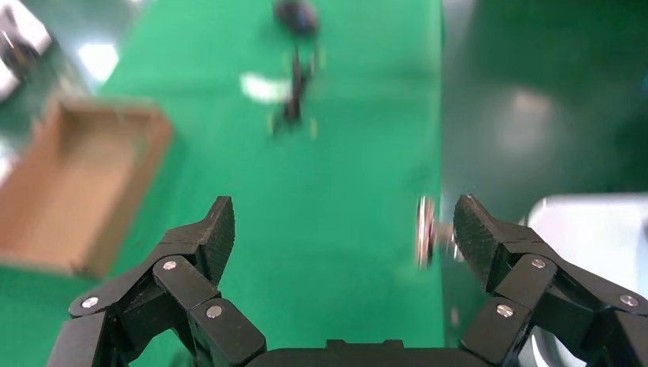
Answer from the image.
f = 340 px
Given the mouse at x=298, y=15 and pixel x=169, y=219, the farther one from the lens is the mouse at x=298, y=15.
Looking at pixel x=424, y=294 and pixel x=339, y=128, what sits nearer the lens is pixel x=424, y=294.
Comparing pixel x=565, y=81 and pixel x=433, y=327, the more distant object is pixel x=565, y=81.
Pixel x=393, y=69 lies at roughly 53.9 cm from the camera.
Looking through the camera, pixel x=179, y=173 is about 48.2 cm away.
